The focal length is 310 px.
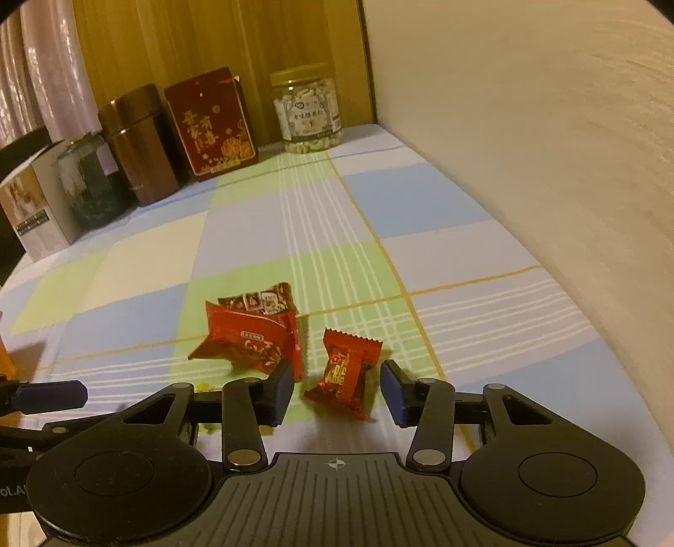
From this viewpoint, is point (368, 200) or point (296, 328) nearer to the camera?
point (296, 328)

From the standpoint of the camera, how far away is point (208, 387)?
0.186 meters

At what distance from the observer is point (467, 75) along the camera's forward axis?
0.760 feet

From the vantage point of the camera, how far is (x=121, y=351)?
222 millimetres

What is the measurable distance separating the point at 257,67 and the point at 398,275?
0.460 m

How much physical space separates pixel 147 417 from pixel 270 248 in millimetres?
228

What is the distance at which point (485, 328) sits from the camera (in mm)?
185

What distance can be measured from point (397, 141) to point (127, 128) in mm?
429

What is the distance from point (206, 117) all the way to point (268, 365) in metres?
0.404

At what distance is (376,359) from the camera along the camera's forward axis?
174 millimetres

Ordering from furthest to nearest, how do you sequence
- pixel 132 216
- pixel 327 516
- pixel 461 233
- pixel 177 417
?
pixel 132 216 > pixel 461 233 > pixel 177 417 > pixel 327 516

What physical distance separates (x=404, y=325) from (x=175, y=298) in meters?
0.198

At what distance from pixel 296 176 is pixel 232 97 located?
0.168 meters

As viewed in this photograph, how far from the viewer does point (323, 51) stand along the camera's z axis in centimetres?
43.4

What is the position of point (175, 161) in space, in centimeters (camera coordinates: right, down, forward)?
(-26.5, -21.5, 44.7)

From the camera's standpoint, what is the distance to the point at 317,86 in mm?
398

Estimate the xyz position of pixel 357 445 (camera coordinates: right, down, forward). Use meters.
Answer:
(0.012, 0.080, 0.148)

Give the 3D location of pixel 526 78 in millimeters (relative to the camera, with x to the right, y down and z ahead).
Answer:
(143, -158, 161)

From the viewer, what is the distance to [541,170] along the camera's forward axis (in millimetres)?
189

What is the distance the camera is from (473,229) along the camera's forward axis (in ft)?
0.852

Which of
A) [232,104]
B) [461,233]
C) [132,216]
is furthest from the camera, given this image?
[132,216]

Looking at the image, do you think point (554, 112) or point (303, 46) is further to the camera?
point (303, 46)

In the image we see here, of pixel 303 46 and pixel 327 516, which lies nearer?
pixel 327 516
